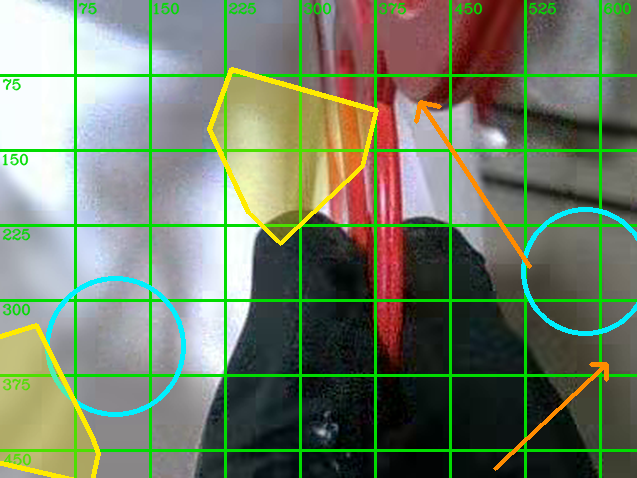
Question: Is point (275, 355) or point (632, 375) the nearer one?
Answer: point (275, 355)

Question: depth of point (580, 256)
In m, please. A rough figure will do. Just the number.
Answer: 0.91

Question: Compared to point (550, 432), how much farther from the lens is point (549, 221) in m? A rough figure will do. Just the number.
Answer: 0.88

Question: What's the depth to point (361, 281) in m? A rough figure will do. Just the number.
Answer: 0.07

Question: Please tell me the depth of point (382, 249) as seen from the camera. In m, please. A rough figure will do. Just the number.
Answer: 0.08

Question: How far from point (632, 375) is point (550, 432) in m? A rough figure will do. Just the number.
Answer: 0.87

